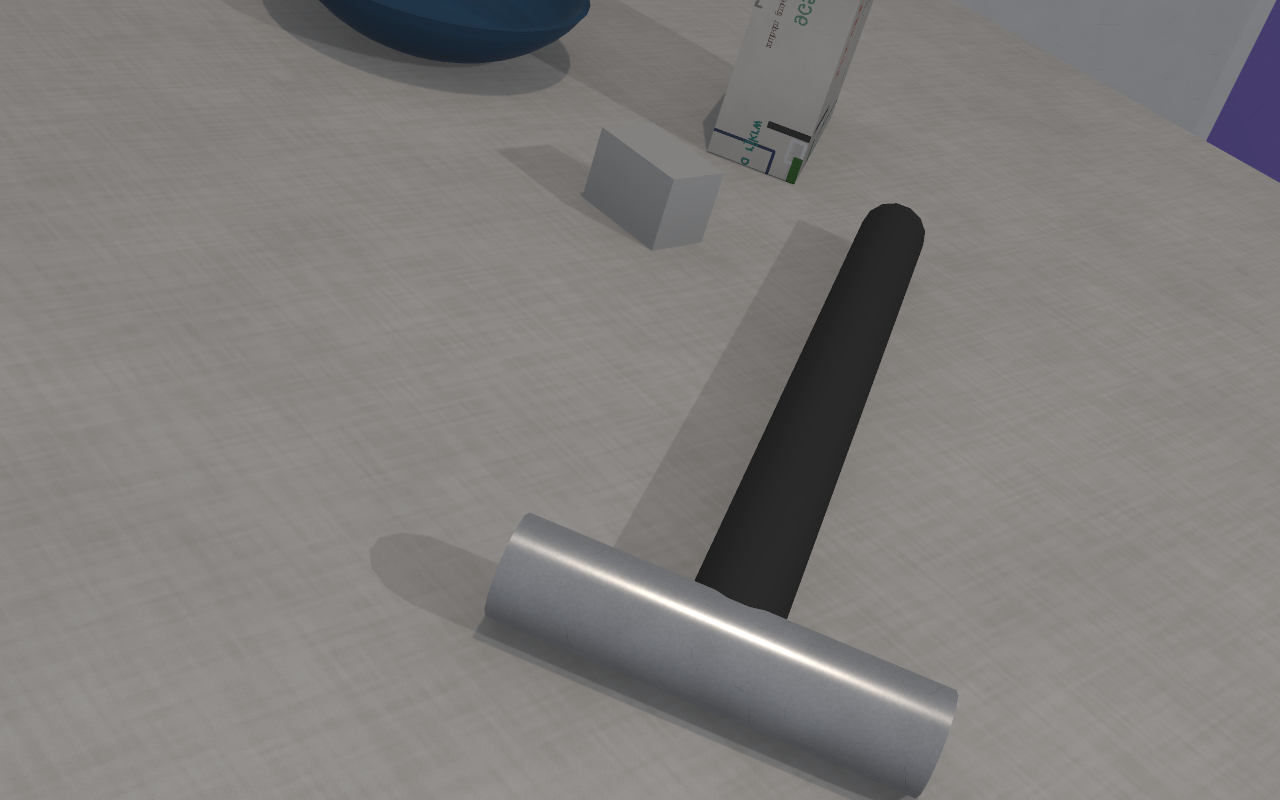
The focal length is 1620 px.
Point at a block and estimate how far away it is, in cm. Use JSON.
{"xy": [652, 185], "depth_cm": 57.9}
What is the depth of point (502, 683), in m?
0.376
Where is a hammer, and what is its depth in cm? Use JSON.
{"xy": [758, 564], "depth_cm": 39.9}
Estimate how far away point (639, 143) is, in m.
0.589
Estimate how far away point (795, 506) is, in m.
0.426
